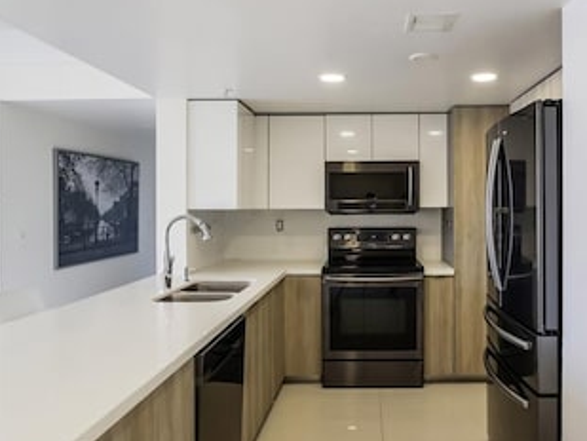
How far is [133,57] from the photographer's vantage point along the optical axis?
2.62 m

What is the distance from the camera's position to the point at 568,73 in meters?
1.61

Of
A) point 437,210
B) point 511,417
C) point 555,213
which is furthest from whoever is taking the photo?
point 437,210

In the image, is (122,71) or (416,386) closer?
(122,71)

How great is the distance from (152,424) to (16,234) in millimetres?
3326

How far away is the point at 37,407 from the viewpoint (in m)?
1.30

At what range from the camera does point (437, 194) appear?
3731 millimetres

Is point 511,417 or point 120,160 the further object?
point 120,160

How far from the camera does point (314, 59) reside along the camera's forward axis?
2.48 metres

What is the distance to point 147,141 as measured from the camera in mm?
6474

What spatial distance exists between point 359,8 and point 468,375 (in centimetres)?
296

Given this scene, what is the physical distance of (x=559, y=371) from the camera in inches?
68.2

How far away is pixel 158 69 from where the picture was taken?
2.84 m

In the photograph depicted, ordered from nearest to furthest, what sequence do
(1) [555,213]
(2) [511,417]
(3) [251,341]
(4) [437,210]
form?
(1) [555,213]
(2) [511,417]
(3) [251,341]
(4) [437,210]

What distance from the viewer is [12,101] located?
407 centimetres

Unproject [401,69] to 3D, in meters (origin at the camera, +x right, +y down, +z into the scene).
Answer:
(0.65, -0.88, 2.57)

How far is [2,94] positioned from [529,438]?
436 centimetres

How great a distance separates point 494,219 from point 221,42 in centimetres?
160

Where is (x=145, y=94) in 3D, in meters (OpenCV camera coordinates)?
(-1.09, -0.99, 3.75)

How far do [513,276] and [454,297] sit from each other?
164 cm

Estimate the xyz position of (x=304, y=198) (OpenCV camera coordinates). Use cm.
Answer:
(14, -19, 394)

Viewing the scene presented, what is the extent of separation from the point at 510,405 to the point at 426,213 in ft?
7.38

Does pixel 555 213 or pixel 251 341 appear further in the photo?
pixel 251 341
